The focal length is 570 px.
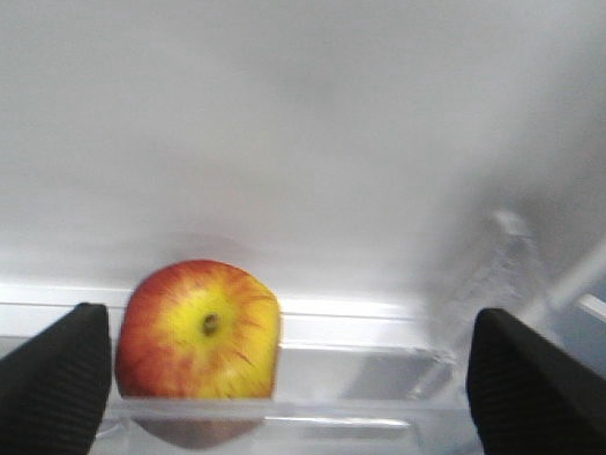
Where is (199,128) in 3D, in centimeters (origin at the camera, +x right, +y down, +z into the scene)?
(-4.0, -3.8, 22.0)

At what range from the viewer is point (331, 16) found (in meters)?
0.188

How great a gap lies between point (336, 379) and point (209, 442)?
0.084 m

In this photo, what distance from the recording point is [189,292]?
0.797ft

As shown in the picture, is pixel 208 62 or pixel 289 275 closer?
pixel 208 62

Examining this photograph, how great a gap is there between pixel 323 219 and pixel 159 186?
0.249 feet

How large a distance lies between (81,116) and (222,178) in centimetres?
6.0

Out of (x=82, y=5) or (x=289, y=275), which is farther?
(x=289, y=275)

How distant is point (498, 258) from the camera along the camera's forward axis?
286 mm

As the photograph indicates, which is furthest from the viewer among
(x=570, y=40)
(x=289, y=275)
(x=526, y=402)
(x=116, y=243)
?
(x=289, y=275)

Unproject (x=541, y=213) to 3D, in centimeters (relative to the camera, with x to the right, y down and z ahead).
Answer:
(10.9, -0.7, 26.4)

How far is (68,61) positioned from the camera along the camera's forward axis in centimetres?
19.4

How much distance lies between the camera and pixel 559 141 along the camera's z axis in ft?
0.784

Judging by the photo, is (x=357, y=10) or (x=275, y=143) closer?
(x=357, y=10)

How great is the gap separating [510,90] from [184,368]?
163 millimetres

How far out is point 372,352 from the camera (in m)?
0.308

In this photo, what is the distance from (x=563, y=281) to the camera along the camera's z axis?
0.843 ft

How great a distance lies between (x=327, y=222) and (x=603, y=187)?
4.60 inches

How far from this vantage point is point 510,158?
0.244 meters

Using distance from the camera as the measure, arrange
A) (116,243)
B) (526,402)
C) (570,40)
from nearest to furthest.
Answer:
1. (526,402)
2. (570,40)
3. (116,243)

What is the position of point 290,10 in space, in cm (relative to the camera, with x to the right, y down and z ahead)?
(-0.4, -7.1, 18.5)

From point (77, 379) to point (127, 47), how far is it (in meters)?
0.126

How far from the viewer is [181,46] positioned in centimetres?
19.3
